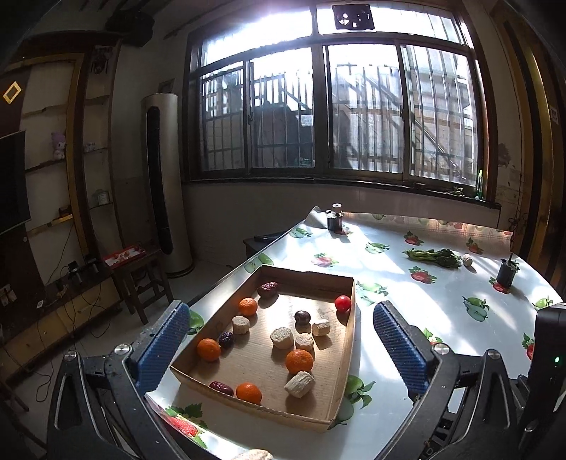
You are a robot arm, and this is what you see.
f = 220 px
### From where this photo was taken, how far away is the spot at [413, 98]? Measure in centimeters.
Close to 107.5 centimeters.

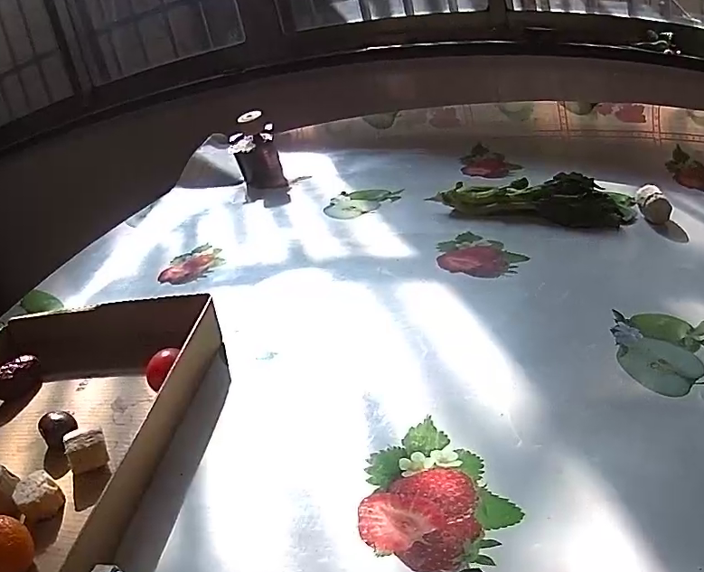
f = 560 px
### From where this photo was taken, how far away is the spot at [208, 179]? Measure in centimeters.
Close to 75.9 centimeters.

